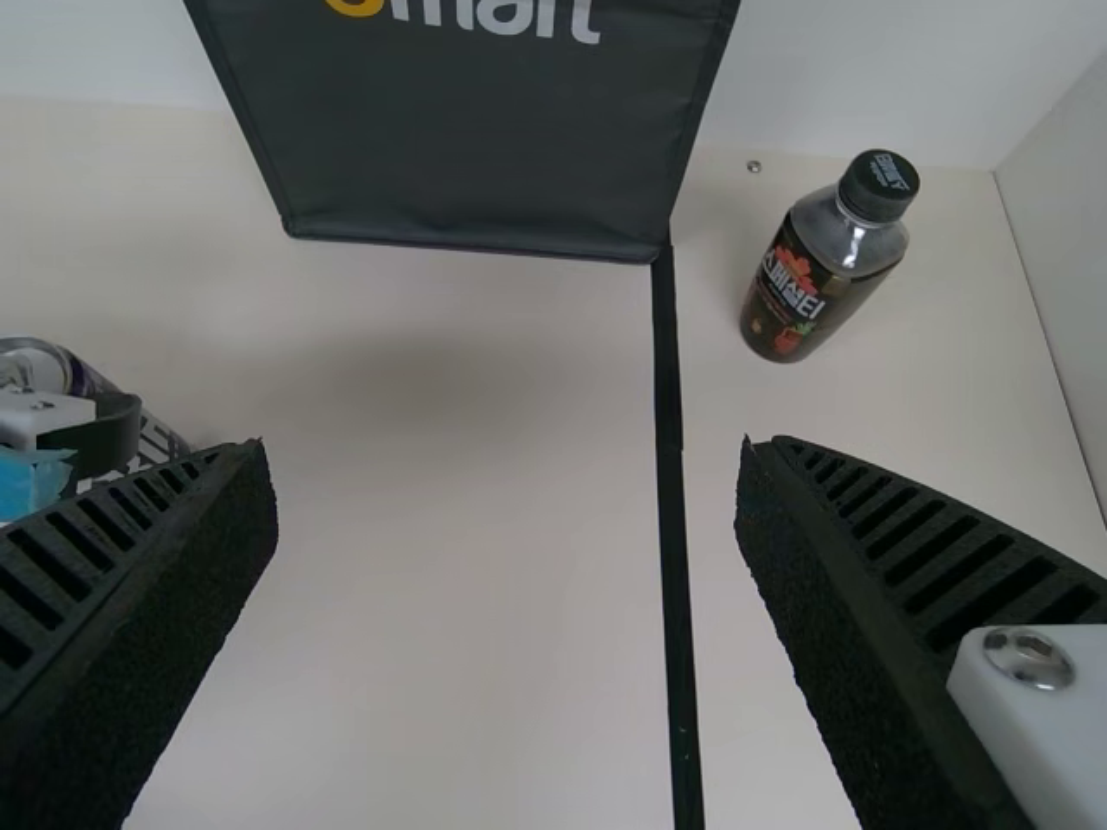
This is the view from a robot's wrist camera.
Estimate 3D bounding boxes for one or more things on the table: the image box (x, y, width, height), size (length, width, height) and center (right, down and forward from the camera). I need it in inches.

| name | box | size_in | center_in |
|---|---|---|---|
| dark plastic bottle | [740, 149, 180, 214] | [2.6, 2.0, 6.4] | [6.7, -3.5, 17.3] |

